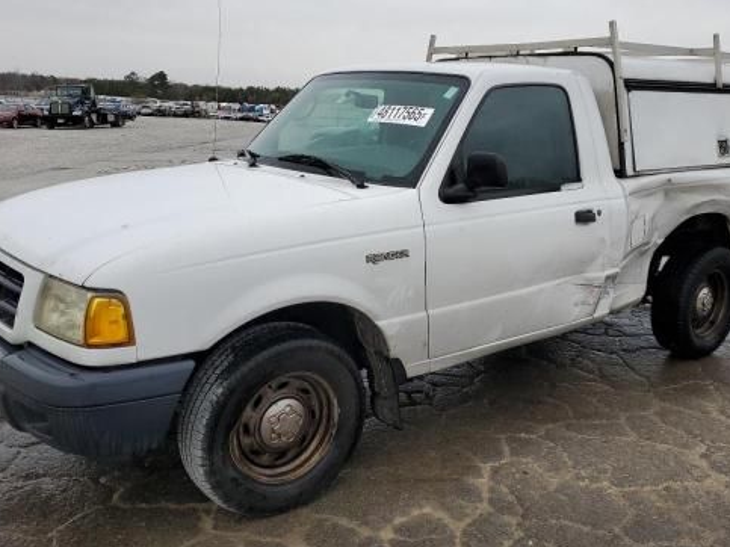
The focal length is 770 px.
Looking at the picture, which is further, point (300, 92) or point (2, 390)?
point (300, 92)

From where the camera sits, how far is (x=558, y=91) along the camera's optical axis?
4066 millimetres

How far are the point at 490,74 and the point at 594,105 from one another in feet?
2.61

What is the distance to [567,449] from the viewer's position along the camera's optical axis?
3.90 meters

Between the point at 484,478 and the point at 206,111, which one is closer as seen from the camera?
the point at 484,478

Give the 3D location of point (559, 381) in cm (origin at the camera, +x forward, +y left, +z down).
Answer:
(484, -124, 69)

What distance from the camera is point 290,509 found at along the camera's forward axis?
328 cm

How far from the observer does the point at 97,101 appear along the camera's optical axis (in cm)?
4123

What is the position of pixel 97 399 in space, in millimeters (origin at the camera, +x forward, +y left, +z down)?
(2689, 926, 437)

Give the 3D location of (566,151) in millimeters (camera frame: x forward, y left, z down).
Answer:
(4043, -1072, -649)

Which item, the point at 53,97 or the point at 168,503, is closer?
the point at 168,503

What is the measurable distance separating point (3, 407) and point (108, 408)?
0.49 meters

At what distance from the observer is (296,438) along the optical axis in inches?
128

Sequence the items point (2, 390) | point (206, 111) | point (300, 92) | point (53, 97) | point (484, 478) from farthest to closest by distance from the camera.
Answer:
point (206, 111) → point (53, 97) → point (300, 92) → point (484, 478) → point (2, 390)

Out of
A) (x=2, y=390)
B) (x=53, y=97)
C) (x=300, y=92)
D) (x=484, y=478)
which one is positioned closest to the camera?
(x=2, y=390)

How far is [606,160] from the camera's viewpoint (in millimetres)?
4184

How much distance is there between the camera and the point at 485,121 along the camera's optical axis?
3700mm

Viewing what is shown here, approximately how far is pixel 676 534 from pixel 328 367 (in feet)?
5.26

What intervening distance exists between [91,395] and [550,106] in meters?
2.69

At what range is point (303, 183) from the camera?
3519mm

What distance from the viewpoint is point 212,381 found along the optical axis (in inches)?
115

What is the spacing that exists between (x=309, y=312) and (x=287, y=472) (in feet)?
2.25

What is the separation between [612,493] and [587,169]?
1680 mm
